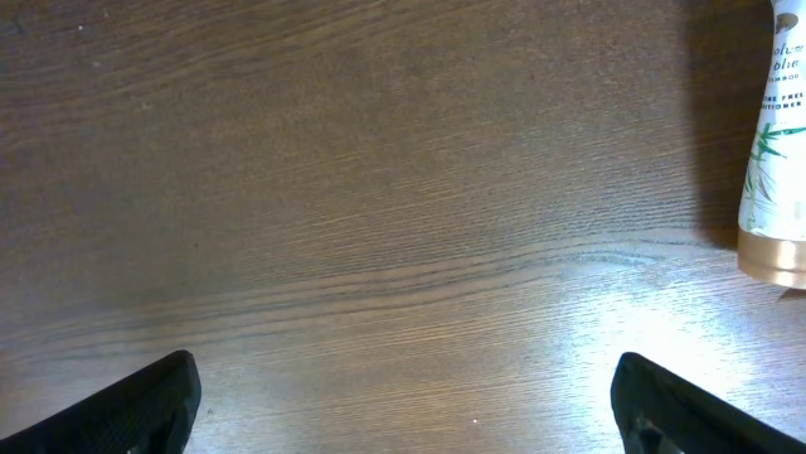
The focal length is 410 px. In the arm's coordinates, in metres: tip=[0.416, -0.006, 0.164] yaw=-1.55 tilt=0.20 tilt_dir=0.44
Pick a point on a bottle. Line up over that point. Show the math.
Bottle: pixel (780, 139)
Where the gripper would land: (422, 216)
Gap right in the picture: about 0.167 m
Gap up in the picture: about 0.051 m
Picture right, in the arm's axes = (cos(yaw), sin(yaw)) = (cos(-1.55), sin(-1.55)) = (0.021, -1.000)
Picture up, in the arm's axes = (-sin(yaw), cos(yaw)) = (1.000, 0.021)
Move = gap right * picture right + gap up * picture up = 0.167 * (0.021, -1.000) + 0.051 * (1.000, 0.021) = (0.055, -0.166) m
Target = tip + move = (0.416, -0.006) + (0.055, -0.166) = (0.471, -0.172) m
Distance to move = sqrt(0.055^2 + (-0.166)^2) = 0.175 m
Lined up already (within 0.02 m)? 0.175 >= 0.02, so no
